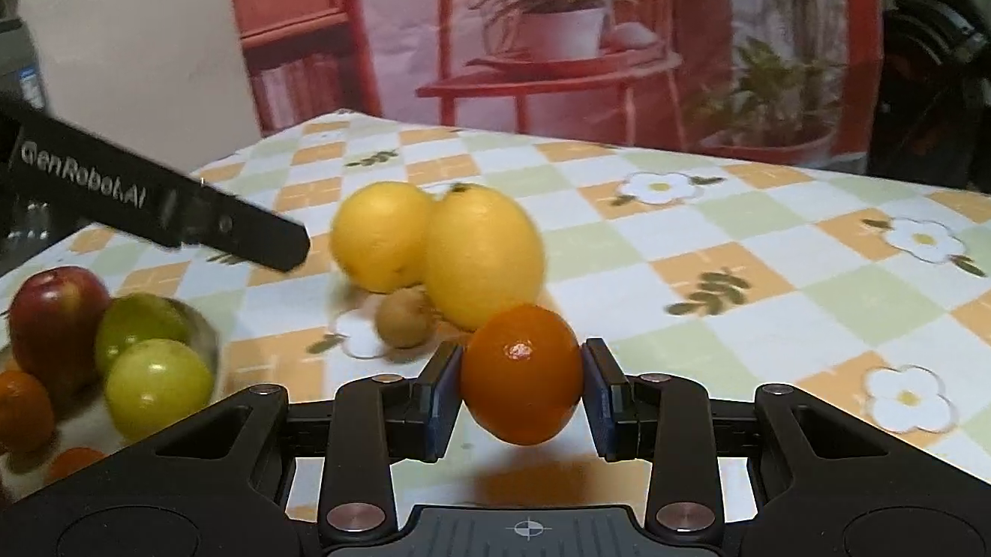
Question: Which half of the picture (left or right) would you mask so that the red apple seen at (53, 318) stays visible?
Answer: right

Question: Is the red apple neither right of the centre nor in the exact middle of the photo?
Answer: yes

